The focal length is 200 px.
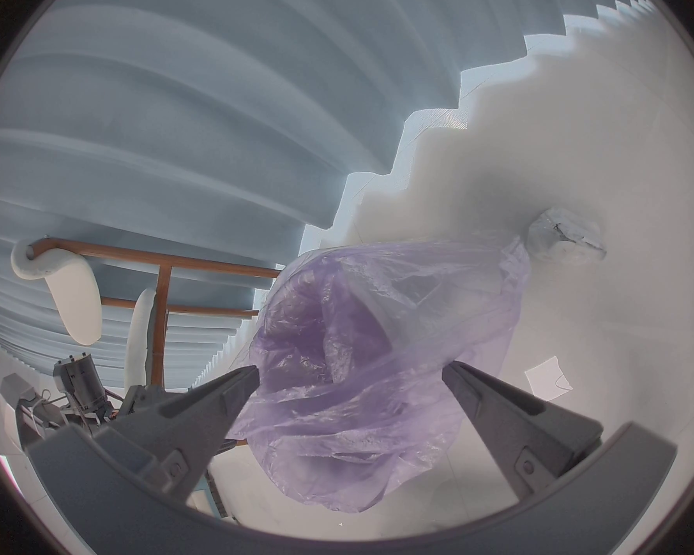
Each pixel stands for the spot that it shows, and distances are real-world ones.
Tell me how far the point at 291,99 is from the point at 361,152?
0.556ft

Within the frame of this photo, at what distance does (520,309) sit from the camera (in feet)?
0.759

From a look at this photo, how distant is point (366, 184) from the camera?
1.506ft

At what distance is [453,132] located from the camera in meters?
0.316

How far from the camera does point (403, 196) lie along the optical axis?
0.393m

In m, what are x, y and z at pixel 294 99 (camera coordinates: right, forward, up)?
(-0.084, 0.244, 0.278)

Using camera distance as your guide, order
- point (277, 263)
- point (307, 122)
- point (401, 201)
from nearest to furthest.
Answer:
point (307, 122) < point (401, 201) < point (277, 263)

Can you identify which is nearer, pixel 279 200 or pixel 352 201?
pixel 279 200

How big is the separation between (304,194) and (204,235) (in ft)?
0.871

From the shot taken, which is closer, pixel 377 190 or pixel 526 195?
pixel 526 195

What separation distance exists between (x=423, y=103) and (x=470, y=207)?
27.3 centimetres

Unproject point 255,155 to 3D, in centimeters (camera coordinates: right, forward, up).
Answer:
(-18.0, 33.3, 23.6)

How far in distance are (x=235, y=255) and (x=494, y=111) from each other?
2.278 feet

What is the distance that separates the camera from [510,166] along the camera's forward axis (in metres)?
0.247

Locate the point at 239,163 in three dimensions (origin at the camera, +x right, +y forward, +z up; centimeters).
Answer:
(-20.5, 32.1, 21.3)

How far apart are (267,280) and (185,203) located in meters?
0.323

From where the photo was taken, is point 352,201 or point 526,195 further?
point 352,201

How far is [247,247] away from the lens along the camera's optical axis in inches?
19.80

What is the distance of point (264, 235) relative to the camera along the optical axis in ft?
1.712

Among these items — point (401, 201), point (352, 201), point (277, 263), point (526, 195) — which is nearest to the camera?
point (526, 195)

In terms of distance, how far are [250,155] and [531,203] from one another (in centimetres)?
49.6

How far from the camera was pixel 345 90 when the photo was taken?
27.2cm

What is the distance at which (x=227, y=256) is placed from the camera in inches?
19.50
